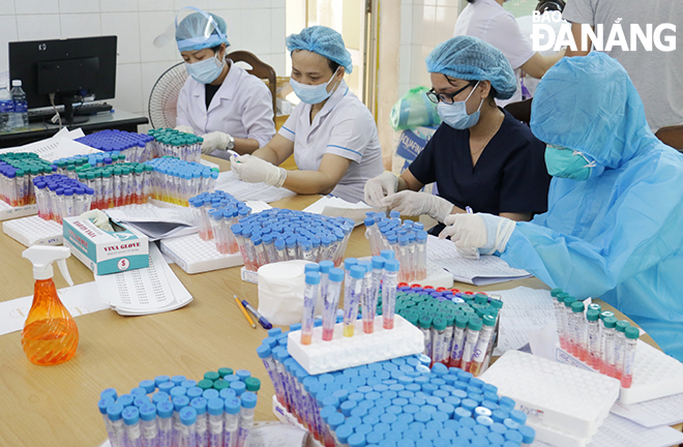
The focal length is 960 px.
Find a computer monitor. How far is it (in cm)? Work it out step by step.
Position in the image: (64, 70)
Opposite edges: (9, 71), (115, 69)
Apparent span = sqrt((115 - 9)**2 + (71 - 69)**2) = 106 px
Actual span ~ 40.6 cm
Depth = focal length * actual span / apparent span = 960 * 40.6 / 106 = 367.7 cm
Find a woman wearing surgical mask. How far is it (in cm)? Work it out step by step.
Position in the image: (469, 144)
Opposite edges: (440, 229), (483, 42)
Apparent span = sqrt((483 - 440)**2 + (229 - 42)**2) = 192 px
Actual span ~ 52.2 cm
Depth = focal length * actual span / apparent span = 960 * 52.2 / 192 = 261.0 cm
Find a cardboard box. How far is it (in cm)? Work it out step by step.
Position in the image: (106, 246)
Opposite edges: (63, 234), (148, 259)
Apparent span = sqrt((148 - 63)**2 + (259 - 234)**2) = 89 px
Actual span ~ 20.1 cm
Depth = focal length * actual span / apparent span = 960 * 20.1 / 89 = 216.8 cm
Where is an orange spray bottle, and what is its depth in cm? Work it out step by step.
Position in the image: (49, 310)
Opposite edges: (46, 245), (50, 364)
Apparent span = sqrt((50 - 46)**2 + (364 - 245)**2) = 119 px
Actual span ~ 23.0 cm
Depth = focal length * actual span / apparent span = 960 * 23.0 / 119 = 185.5 cm
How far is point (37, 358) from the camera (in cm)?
184.8
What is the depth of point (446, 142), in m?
2.772
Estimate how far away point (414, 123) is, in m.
3.471
